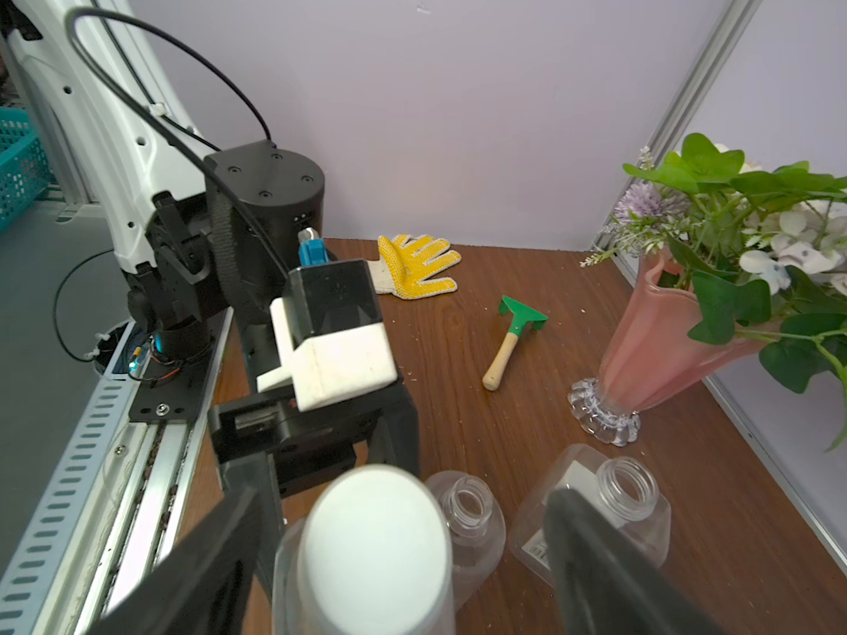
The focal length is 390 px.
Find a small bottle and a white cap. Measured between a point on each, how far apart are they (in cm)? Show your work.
Small bottle: pixel (474, 516), depth ≈ 27.2 cm
White cap: pixel (376, 553), depth ≈ 9.0 cm
Difference in the image plane ≈ 11.0 cm
Depth difference = 27.2 − 9.0 = 18.2 cm
Total distance = √(difference in the image plane² + depth difference²) = √(11.0² + 18.2²) = 21.3 cm
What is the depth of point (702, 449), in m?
0.53
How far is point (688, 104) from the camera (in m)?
0.65
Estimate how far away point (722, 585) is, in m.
0.41
